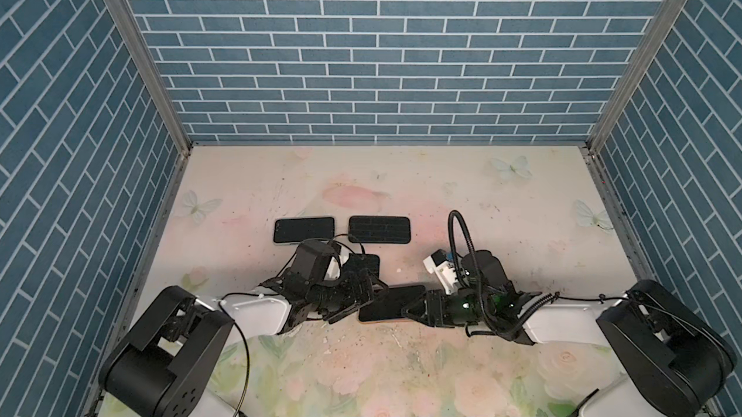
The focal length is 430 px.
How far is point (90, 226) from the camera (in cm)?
85.8
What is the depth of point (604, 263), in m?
1.013
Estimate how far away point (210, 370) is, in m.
0.481
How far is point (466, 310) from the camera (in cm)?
78.0
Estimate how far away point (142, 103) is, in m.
1.069
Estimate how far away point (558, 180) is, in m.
1.175
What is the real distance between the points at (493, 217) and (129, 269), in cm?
88.4
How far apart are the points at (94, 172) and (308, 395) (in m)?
0.612
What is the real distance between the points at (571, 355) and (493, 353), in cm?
15.7
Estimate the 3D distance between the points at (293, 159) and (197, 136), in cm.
30.1
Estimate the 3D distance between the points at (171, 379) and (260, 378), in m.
0.424
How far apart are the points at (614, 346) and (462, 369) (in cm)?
40.6
